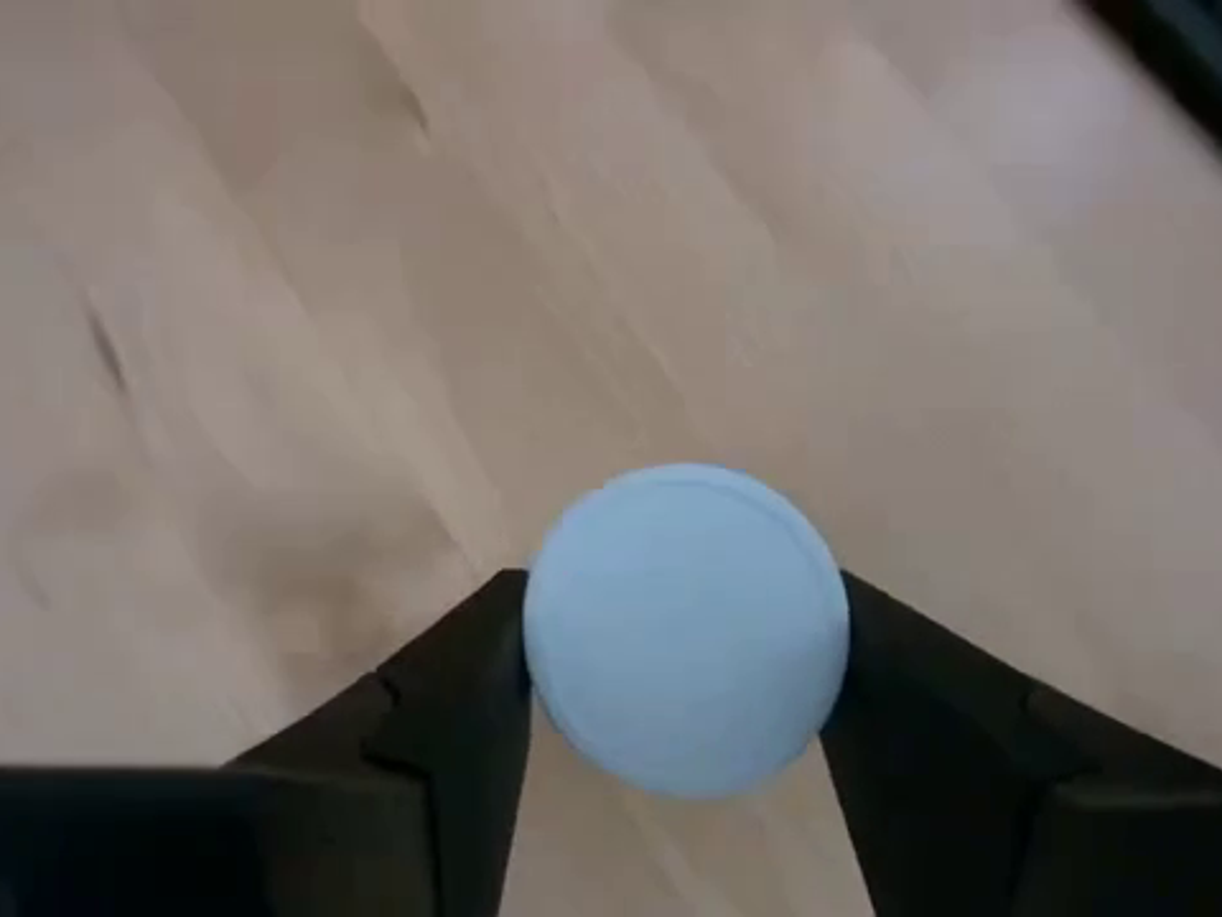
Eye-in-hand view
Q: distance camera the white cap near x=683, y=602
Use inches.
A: Around 3.5 inches.
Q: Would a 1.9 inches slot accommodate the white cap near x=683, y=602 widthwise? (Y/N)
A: Y.
